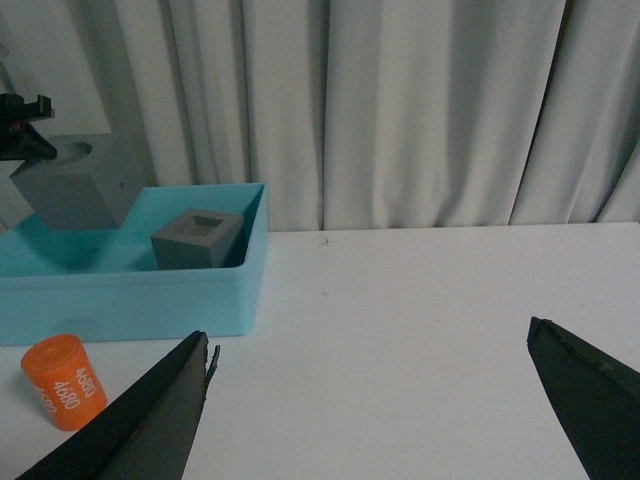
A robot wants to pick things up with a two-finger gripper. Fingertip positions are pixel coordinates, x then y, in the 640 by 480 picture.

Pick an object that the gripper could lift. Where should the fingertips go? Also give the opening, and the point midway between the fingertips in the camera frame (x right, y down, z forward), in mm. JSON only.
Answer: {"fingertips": [[20, 398], [102, 356]], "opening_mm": 67, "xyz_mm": [-234, 120, 359]}

